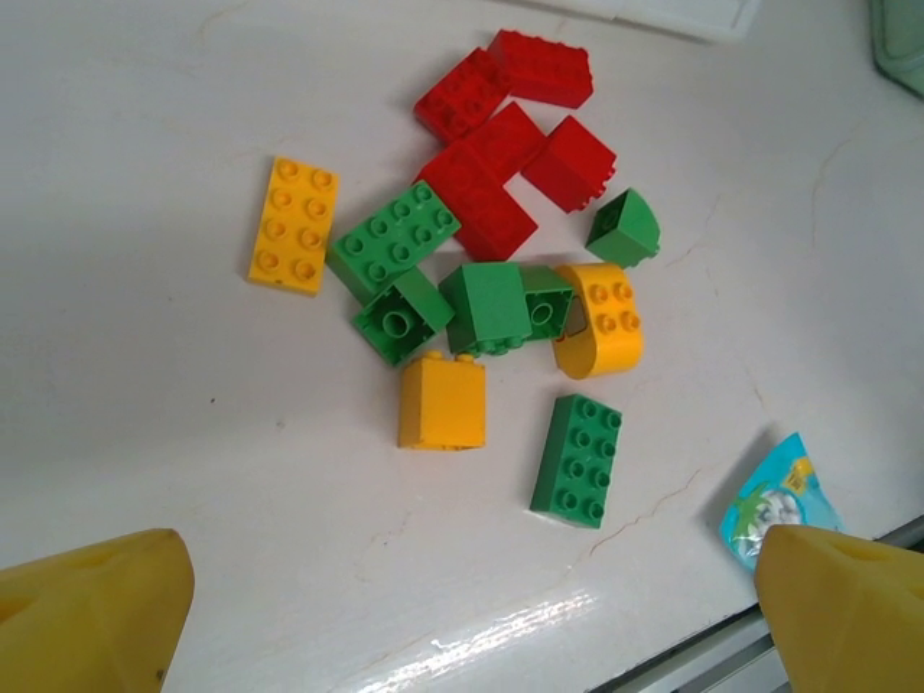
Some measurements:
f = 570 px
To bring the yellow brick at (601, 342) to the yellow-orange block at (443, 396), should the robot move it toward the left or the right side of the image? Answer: left
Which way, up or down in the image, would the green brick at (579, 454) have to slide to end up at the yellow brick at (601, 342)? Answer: up
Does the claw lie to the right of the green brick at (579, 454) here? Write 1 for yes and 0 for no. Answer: 0
